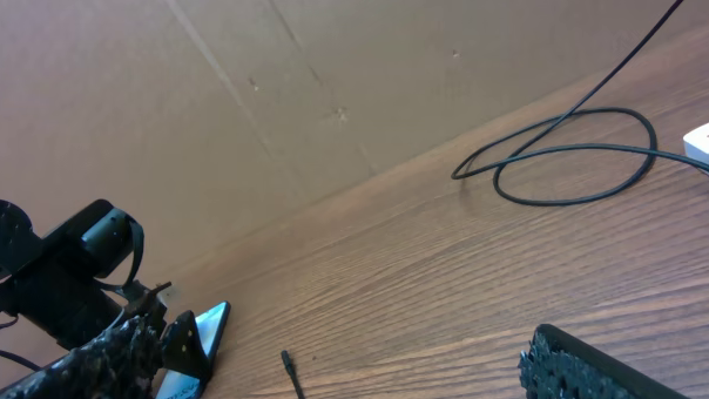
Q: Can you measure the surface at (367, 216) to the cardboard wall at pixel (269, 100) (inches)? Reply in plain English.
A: About 10 in apart.
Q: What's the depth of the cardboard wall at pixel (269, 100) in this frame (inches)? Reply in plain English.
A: 24 in, roughly.
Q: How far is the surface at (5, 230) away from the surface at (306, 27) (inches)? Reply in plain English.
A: The distance is about 17 in.
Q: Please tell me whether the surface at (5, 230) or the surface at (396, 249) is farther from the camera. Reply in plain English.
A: I'd go with the surface at (396, 249).
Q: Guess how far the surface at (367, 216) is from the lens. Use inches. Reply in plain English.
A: 21 in from the camera.
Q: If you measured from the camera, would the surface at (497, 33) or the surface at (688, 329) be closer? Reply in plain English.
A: The surface at (688, 329), by the look of it.
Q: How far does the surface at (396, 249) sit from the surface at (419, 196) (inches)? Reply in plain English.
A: Best guess: 4 in.
